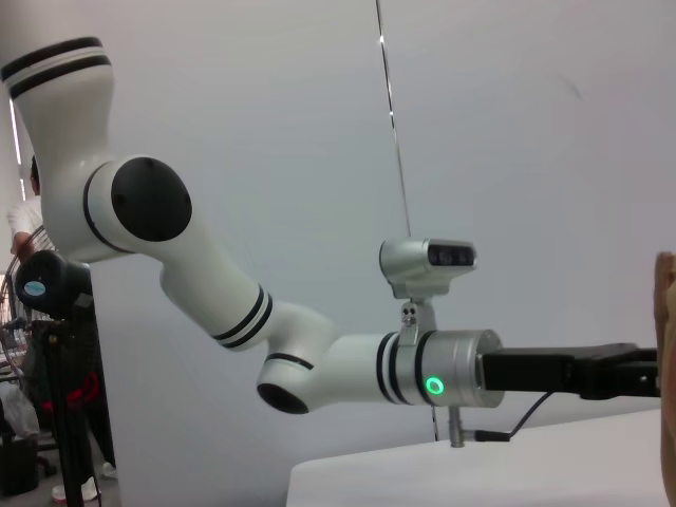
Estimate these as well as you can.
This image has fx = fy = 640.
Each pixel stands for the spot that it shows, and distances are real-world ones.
- straight-line distance point (619, 418) to point (334, 100): 56.2 cm
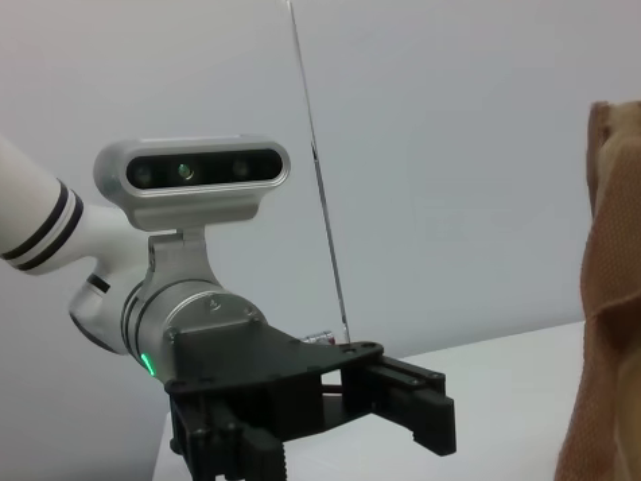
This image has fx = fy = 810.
- straight-line distance point (97, 148) to point (502, 376): 44.5 cm
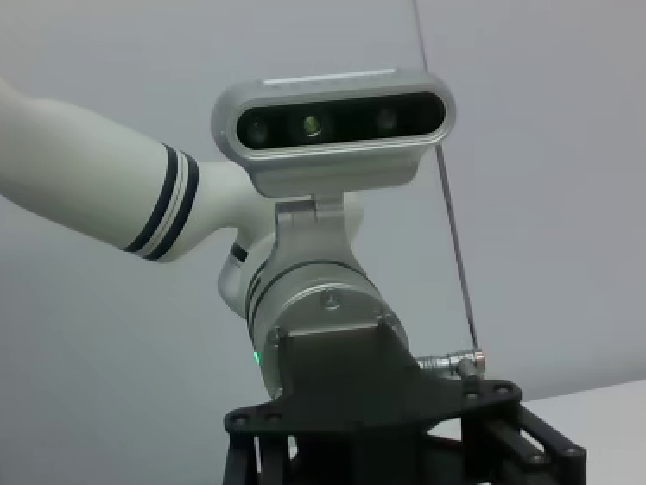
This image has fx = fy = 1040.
- straight-line distance point (38, 337) to point (125, 175): 37.9 cm
